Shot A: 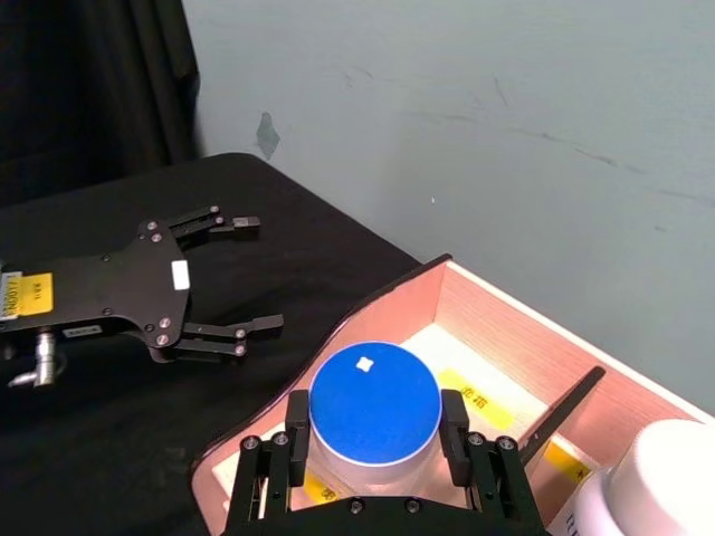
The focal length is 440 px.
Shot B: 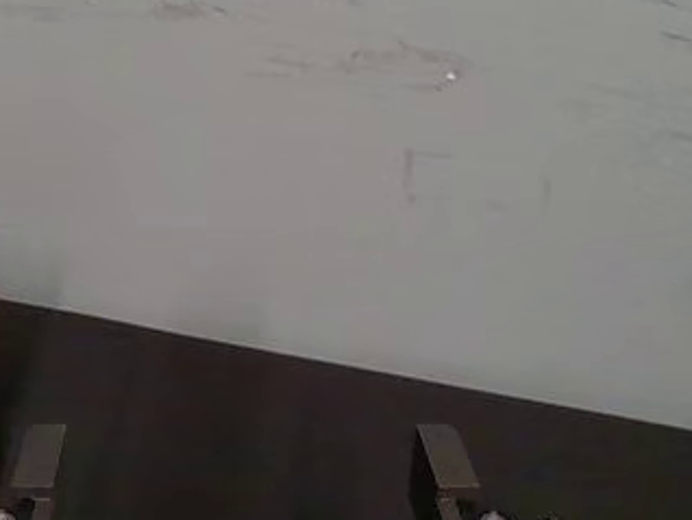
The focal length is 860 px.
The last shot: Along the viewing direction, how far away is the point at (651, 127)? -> 39.3cm
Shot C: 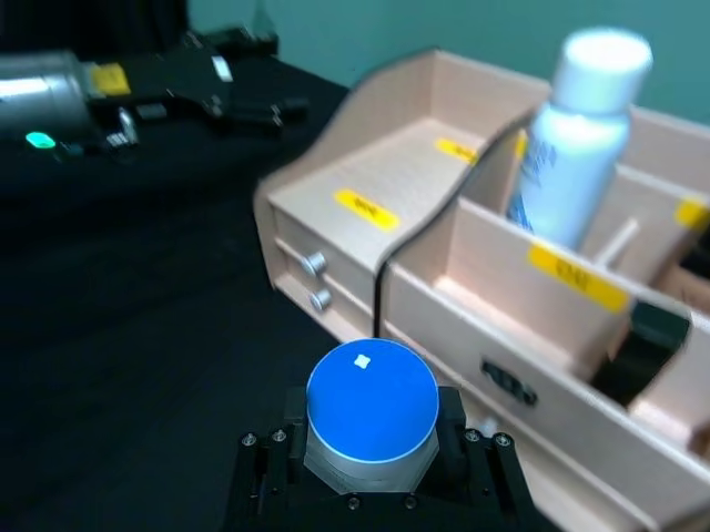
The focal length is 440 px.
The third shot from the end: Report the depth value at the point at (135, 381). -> 36.6cm
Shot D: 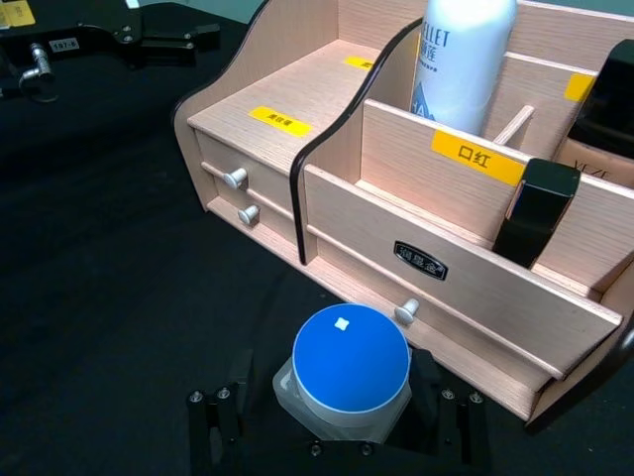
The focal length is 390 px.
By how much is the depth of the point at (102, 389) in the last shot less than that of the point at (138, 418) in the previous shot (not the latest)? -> 3.9cm
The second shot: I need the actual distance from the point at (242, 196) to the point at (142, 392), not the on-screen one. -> 10.4cm
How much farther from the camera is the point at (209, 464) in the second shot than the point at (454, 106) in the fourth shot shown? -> 16.0cm
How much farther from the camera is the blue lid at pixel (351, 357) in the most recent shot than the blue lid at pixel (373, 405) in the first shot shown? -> 2.8cm
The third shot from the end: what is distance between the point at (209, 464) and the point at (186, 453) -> 1.1cm
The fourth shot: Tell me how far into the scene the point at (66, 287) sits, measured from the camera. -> 28.2cm
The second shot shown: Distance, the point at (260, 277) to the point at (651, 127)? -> 19.3cm
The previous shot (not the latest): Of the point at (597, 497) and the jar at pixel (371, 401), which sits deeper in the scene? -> The point at (597, 497)
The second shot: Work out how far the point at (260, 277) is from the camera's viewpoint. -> 43.9cm
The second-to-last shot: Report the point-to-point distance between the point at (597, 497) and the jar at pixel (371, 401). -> 13.9cm
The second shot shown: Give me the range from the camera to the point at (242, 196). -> 41.4cm
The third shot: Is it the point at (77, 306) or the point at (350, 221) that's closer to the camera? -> The point at (350, 221)
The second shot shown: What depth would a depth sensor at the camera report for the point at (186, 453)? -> 37.3cm
